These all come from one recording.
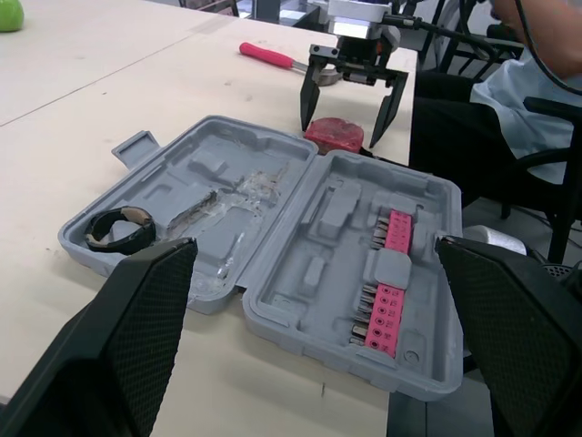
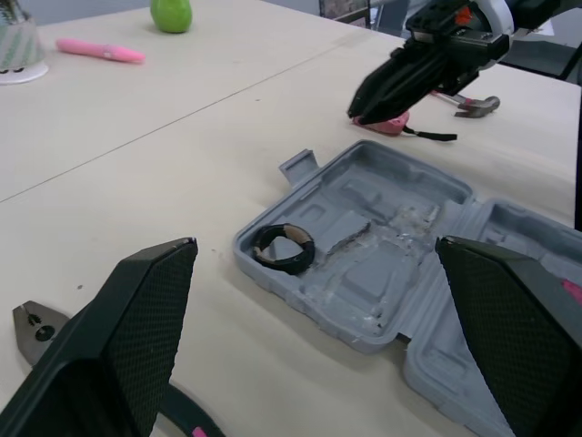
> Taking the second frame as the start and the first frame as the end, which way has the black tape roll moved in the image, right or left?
left
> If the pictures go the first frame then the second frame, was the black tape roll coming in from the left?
yes
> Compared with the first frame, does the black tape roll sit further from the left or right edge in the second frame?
left
